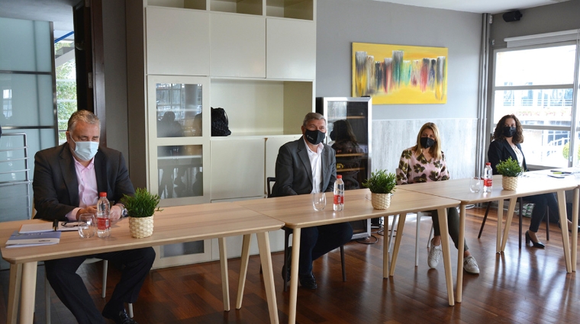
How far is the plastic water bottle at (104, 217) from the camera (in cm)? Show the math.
Edge pixels: (102, 191), (104, 237)
True size ≈ 21.4 cm
Size in pixels = √((104 - 102)² + (237 - 191)²) = 46 px
Focal length ≈ 520 px
Distance from the camera = focal length × true size / size in pixels = 520 × 21.4 / 46 = 241.9 cm
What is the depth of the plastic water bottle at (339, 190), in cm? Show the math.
Edge pixels: (339, 174), (338, 211)
True size ≈ 21.9 cm
Size in pixels = √((339 - 338)² + (211 - 174)²) = 37 px
Distance from the camera = focal length × true size / size in pixels = 520 × 21.9 / 37 = 307.8 cm
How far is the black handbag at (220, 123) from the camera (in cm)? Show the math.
Edge pixels: (220, 107), (220, 136)
True size ≈ 24.7 cm
Size in pixels = 136 - 107 = 29 px
Distance from the camera = focal length × true size / size in pixels = 520 × 24.7 / 29 = 442.9 cm
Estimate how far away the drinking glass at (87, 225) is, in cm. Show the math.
Edge pixels: (87, 213), (87, 238)
True size ≈ 11.7 cm
Size in pixels = 238 - 213 = 25 px
Distance from the camera = focal length × true size / size in pixels = 520 × 11.7 / 25 = 243.4 cm
